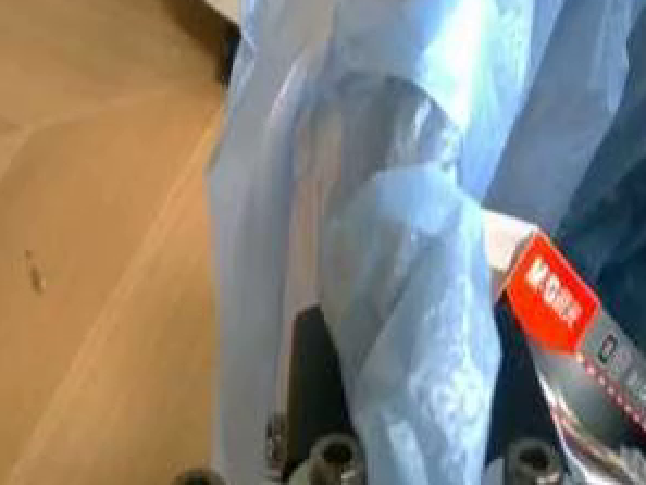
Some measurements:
**Question:** how far apart the surface at x=92, y=459 and the surface at x=192, y=370
**Answer:** 0.088m

**Question:** depth of the surface at x=92, y=459
**Answer:** 0.515m

**Question:** How far back from the lens is the surface at x=70, y=220?
**Answer:** 0.608m

**Question:** Work out how far the surface at x=70, y=277 is from the camera's viewpoint.
**Answer:** 0.583m

**Question:** From the camera's point of view, how much farther is the surface at x=75, y=129 than the surface at x=38, y=375?
**Answer:** 0.109m

**Question:** Where along the depth axis is the surface at x=192, y=370, counting from the camera?
**Answer:** 0.551m

**Question:** Quick one: depth of the surface at x=20, y=249?
**Answer:** 0.594m

